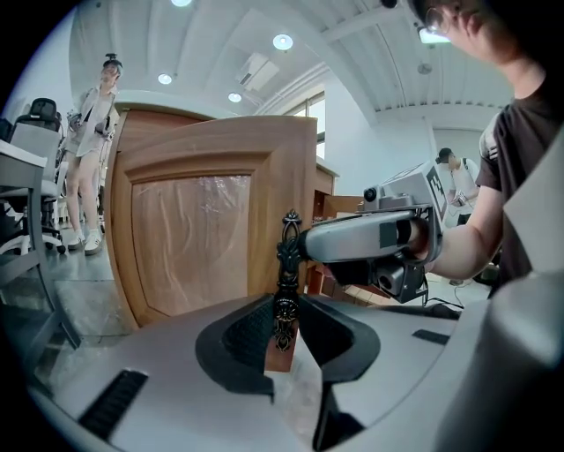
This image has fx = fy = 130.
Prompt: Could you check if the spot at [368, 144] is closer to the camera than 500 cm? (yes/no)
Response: Yes

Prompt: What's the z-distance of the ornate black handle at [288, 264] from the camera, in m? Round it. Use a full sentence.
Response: The z-distance from the camera to the ornate black handle at [288, 264] is 0.09 m.

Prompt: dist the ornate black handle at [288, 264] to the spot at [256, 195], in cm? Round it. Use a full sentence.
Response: Measured point to point, the ornate black handle at [288, 264] and the spot at [256, 195] are 6 cm apart.

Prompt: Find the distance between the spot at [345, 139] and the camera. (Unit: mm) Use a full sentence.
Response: The camera is separated from the spot at [345, 139] by 2633 mm.

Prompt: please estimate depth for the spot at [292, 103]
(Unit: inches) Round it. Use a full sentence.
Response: The spot at [292, 103] appears at a camera distance of 158 in.

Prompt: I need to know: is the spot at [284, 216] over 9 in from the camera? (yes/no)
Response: No

